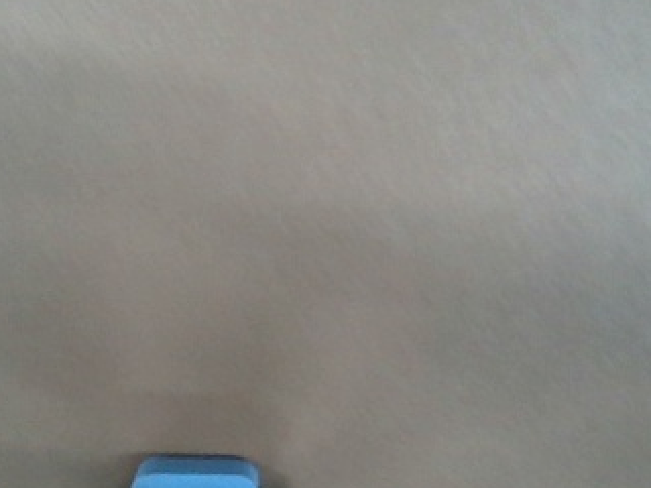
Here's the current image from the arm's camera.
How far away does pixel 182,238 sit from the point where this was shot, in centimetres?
14.5 cm
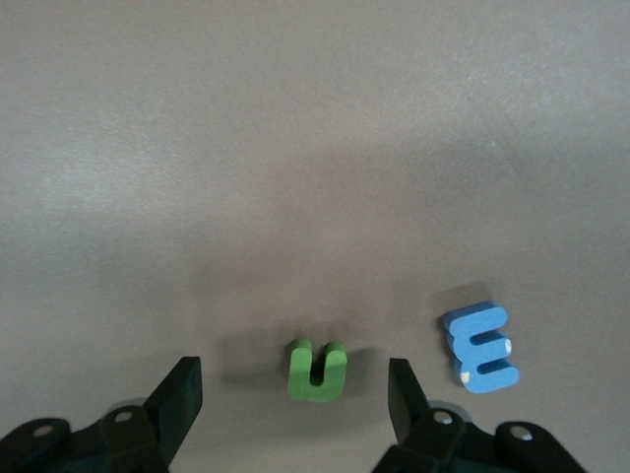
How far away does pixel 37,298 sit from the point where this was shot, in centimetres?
15.7 cm
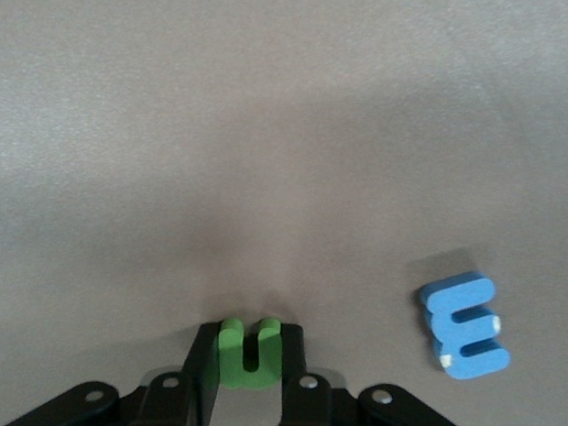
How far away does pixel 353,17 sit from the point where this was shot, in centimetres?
13.6 cm
